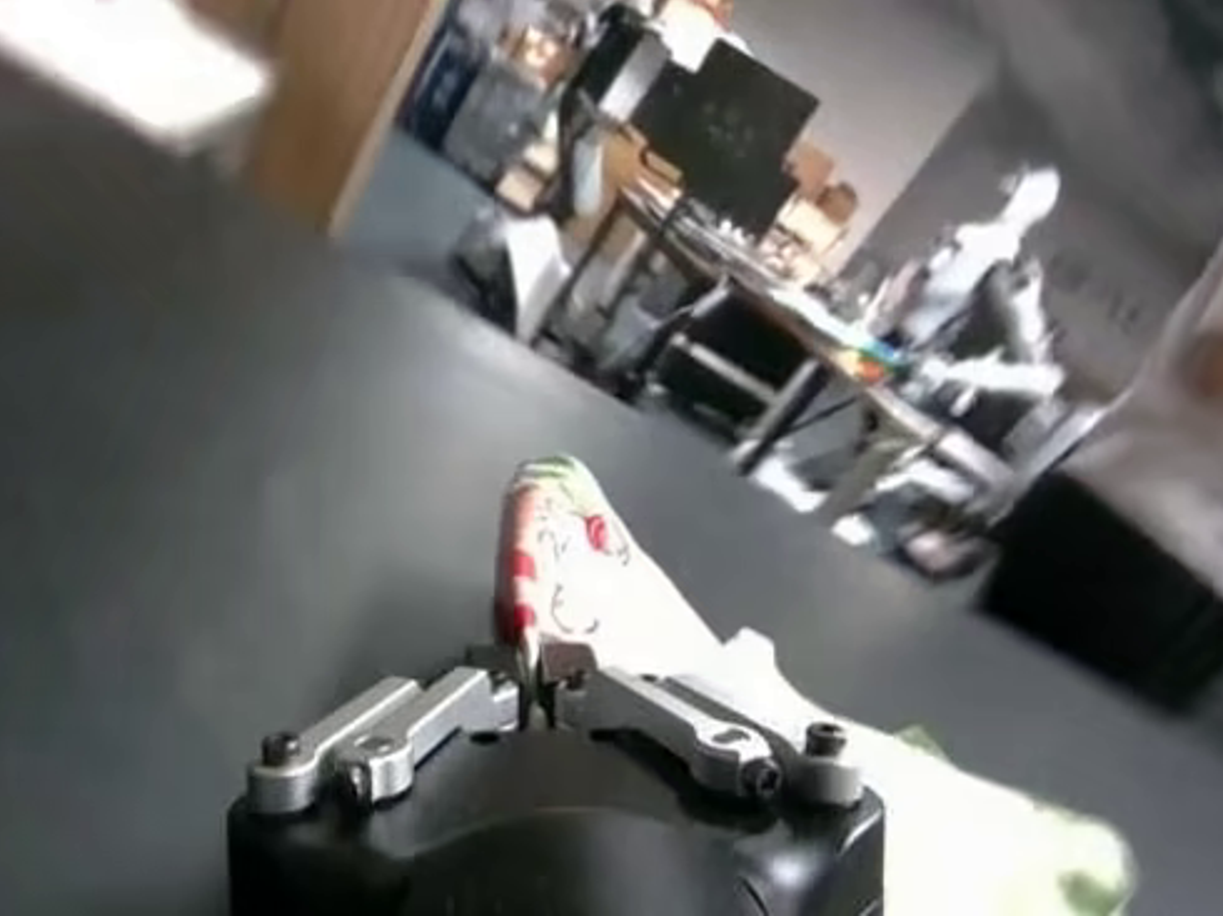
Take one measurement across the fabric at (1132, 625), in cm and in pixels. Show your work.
True size ~ 31.8 cm
Opposite edges: (1006, 527), (1209, 685)
Size in pixels = sqrt((1209 - 1006)**2 + (685 - 527)**2) = 257 px
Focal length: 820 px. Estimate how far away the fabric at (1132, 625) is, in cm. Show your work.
Depth = focal length * true size / size in pixels = 820 * 31.8 / 257 = 101.5 cm
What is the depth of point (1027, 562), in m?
1.069
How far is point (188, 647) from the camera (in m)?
0.220
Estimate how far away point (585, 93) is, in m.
2.896
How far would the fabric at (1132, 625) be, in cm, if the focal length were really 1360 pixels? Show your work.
Depth = focal length * true size / size in pixels = 1360 * 31.8 / 257 = 168.3 cm
